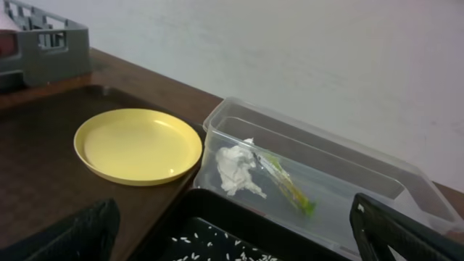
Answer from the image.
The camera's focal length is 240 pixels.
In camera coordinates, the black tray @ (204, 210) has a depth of 28.8 cm.
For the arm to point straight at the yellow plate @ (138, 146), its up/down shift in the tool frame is 10.7 cm down.
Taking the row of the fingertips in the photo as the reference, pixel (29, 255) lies below it.
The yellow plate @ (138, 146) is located 31.3 cm from the end effector's fingertips.
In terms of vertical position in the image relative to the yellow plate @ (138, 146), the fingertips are further down.
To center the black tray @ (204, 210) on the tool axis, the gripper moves 3.3 cm to the left and 13.9 cm down.
